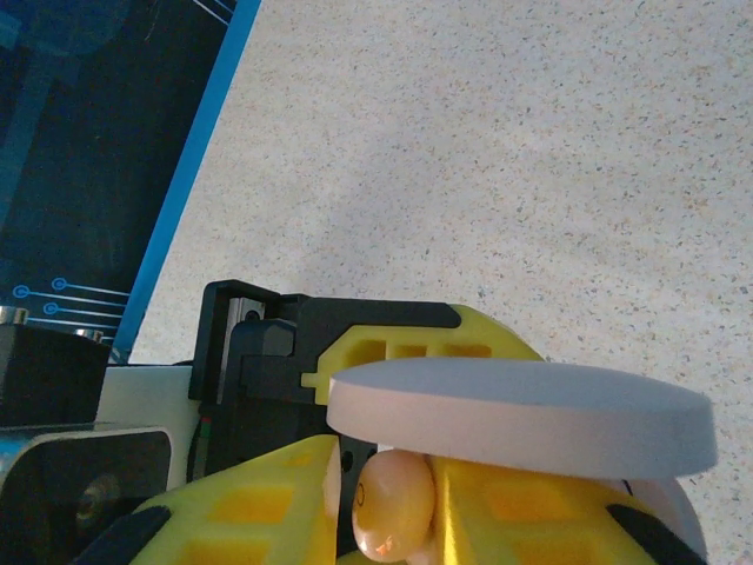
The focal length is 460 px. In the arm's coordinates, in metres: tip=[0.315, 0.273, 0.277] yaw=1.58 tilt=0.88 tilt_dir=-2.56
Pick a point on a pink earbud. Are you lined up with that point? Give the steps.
Pink earbud: pixel (392, 504)
Spot straight below the gripper: (385, 458)
Offset right in the picture ≈ 0.005 m
Offset up in the picture ≈ -0.007 m
Picture right, in the arm's axes = (cos(yaw), sin(yaw)) = (cos(1.58), sin(1.58)) = (-0.009, 1.000)
Picture up, in the arm's axes = (-sin(yaw), cos(yaw)) = (-1.000, -0.009)
Move = offset right · picture right + offset up · picture up = 0.005 · (-0.009, 1.000) + (-0.007) · (-1.000, -0.009) = (0.007, 0.005) m
Target = tip + move = (0.315, 0.273) + (0.007, 0.005) = (0.322, 0.278) m
Distance to move = √(0.007² + 0.005²) = 0.009 m
Lined up (within 0.02 m)? 0.009 < 0.02, so yes
